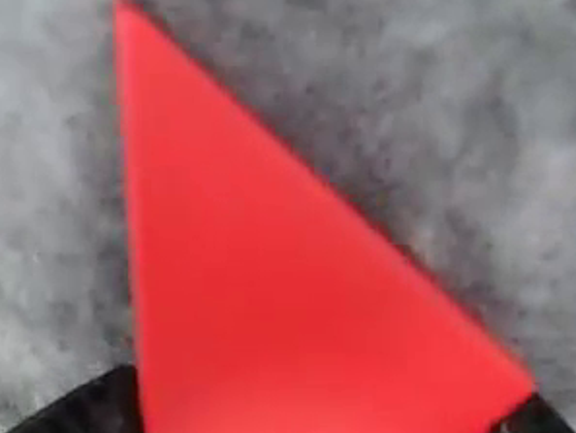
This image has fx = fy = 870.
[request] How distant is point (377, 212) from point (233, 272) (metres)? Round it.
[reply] Around 0.02m.
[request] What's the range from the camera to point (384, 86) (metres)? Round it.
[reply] Roughly 0.09m.
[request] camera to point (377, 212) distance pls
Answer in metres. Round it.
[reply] I'd estimate 0.10m.
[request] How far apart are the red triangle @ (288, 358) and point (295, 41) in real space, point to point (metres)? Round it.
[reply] Best guess: 0.04m.
